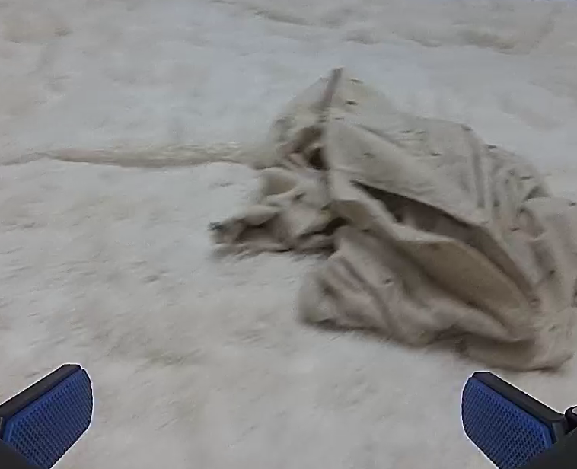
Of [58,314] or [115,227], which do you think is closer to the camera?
[58,314]

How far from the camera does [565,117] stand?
0.860m

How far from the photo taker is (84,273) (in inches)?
16.20

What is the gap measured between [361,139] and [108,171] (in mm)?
237

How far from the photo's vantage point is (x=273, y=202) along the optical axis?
1.534 feet

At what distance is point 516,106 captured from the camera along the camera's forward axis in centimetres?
85.3

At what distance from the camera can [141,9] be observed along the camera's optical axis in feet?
3.285

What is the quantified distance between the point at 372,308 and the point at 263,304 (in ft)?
0.257

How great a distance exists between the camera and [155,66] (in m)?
0.776

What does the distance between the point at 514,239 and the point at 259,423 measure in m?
0.271

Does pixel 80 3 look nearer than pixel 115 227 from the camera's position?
No

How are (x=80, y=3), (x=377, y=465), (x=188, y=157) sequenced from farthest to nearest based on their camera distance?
(x=80, y=3), (x=188, y=157), (x=377, y=465)

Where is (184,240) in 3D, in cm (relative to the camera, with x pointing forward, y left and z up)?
(45.8, 8.4, -0.5)

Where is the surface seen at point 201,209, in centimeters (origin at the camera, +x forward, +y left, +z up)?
(49.6, 7.6, 2.1)

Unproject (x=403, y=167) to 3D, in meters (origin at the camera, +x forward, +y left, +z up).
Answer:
(0.455, -0.093, 0.054)

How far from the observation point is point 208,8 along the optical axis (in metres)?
1.056

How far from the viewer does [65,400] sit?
0.404 feet

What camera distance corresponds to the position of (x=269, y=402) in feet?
1.118

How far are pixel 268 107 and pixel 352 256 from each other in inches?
13.06

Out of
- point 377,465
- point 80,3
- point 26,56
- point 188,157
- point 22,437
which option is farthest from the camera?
point 80,3

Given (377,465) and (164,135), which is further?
(164,135)

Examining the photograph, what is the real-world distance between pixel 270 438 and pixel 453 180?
277mm

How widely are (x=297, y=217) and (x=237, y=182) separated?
0.107 metres
